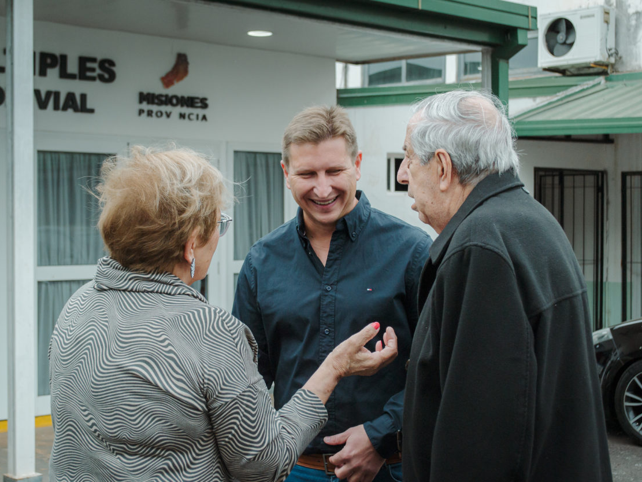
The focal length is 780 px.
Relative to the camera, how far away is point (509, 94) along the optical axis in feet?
38.5

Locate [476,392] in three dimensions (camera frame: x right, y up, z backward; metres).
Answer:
(0.36, -0.35, -1.82)

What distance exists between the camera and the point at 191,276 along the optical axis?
208 centimetres

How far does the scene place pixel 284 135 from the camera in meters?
2.79

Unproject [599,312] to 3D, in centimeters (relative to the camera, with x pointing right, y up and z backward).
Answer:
(418, -107, -1184)

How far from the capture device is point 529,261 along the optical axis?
6.25ft

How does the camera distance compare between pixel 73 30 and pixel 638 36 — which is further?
pixel 638 36

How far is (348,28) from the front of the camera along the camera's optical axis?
6.33m

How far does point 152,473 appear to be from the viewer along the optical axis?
6.01 feet

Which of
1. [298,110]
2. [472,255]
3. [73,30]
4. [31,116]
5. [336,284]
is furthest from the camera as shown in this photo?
[298,110]

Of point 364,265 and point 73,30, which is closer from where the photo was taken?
point 364,265

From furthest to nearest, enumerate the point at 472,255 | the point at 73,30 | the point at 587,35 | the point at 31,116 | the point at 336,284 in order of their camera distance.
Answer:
the point at 587,35, the point at 73,30, the point at 31,116, the point at 336,284, the point at 472,255

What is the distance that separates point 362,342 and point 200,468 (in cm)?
63

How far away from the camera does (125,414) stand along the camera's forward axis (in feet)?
5.94

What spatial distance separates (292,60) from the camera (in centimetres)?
851

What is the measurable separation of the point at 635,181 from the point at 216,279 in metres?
6.78

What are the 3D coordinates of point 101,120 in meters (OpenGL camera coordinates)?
(-2.04, 1.13, -7.27)

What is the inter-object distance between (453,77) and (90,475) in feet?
39.5

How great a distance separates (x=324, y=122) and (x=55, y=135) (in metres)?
4.97

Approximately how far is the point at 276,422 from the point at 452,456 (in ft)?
1.46

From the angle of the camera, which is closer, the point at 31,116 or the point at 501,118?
the point at 501,118

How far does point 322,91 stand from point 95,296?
702 centimetres

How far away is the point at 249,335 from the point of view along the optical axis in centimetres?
202
